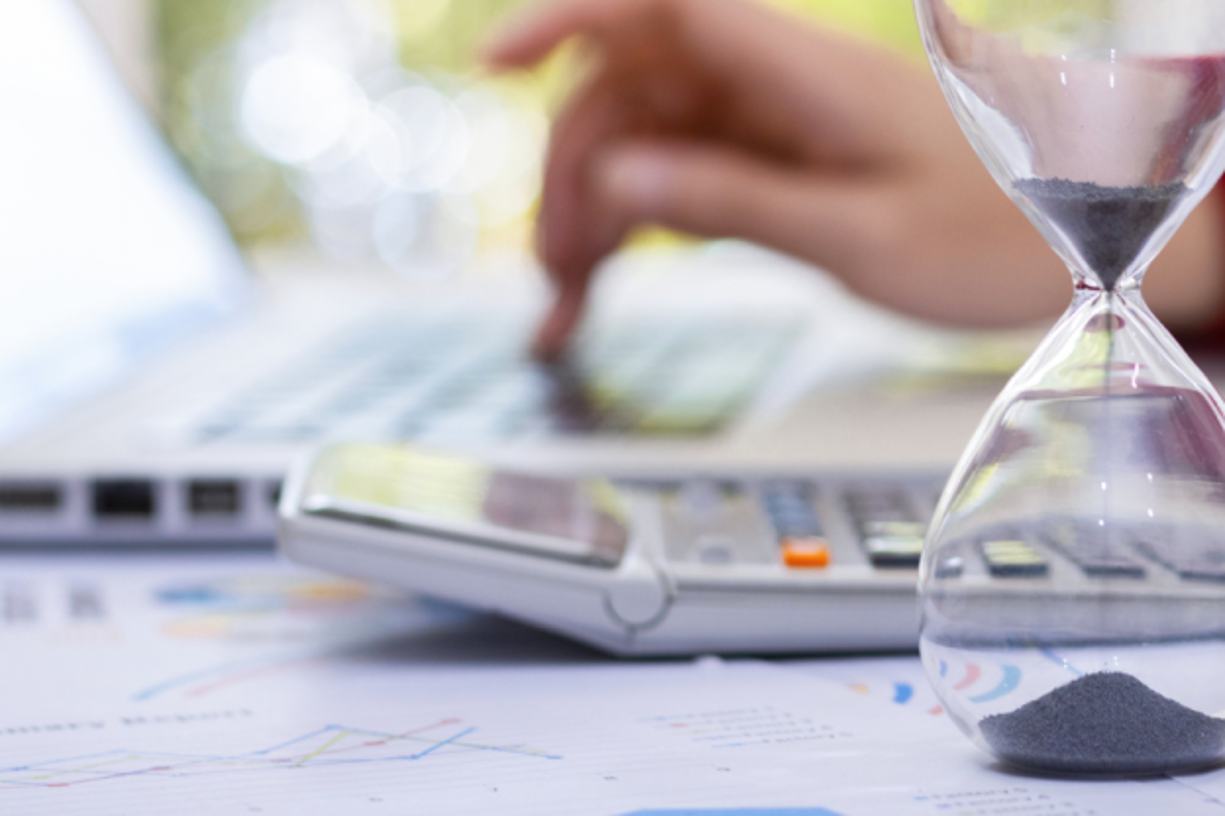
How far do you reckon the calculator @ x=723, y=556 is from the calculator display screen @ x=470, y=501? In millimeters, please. ~42mm
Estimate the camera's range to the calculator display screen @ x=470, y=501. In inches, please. ~16.8in
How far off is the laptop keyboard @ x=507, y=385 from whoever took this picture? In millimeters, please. ~640mm
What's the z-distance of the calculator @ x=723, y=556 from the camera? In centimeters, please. ~41.7cm
